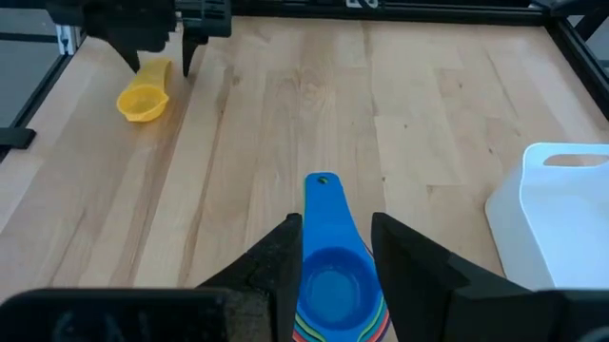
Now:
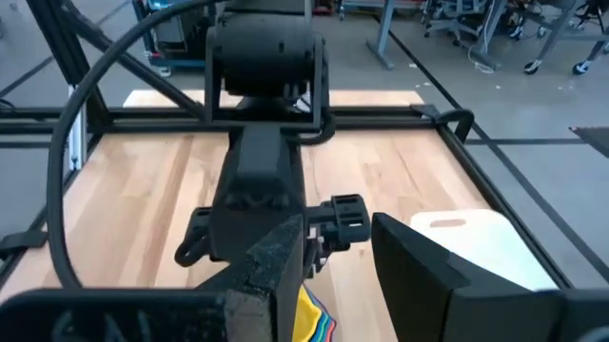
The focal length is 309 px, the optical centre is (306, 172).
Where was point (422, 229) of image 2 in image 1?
[532, 166]
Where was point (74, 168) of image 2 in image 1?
[66, 52]
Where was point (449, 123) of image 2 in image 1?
[570, 17]
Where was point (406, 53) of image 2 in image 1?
out of view
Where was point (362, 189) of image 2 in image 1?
[435, 103]
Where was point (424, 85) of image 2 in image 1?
out of view
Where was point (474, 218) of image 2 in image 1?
out of view
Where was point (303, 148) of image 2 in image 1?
[356, 44]
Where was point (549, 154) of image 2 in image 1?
out of view
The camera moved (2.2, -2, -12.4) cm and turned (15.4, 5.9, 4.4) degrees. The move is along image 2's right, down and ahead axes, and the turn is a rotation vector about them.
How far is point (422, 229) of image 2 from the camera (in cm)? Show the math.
Match in image 1: (532, 166)
Lens distortion: small
Without the rotation = (532, 166) rotated by (-15.4, -5.9, -4.4) degrees = (493, 233)
Shift in x = 493 − 422 = 71 px
Pixels from centre = 493 − 306 = 187 px
Depth = (focal length × move right − pixels from centre × move ahead) ÷ shift = (309 × 2.2 − 187 × (-12.4)) ÷ 71 = (679.8 − (-2318.8)) ÷ 71 = 2998.6 ÷ 71 = 42.2 cm
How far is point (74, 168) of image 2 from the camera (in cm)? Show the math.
Match in image 1: (66, 52)
Lens distortion: small
Without the rotation = (66, 52) rotated by (-15.4, -5.9, -4.4) degrees = (21, 154)
Shift in x = 21 − 74 = -53 px
Pixels from centre = 21 − 306 = -285 px
Depth = (focal length × move right − pixels from centre × move ahead) ÷ shift = (309 × 2.2 − (-285) × (-12.4)) ÷ (-53) = (679.8 − 3534) ÷ (-53) = -2854.2 ÷ (-53) = 53.9 cm
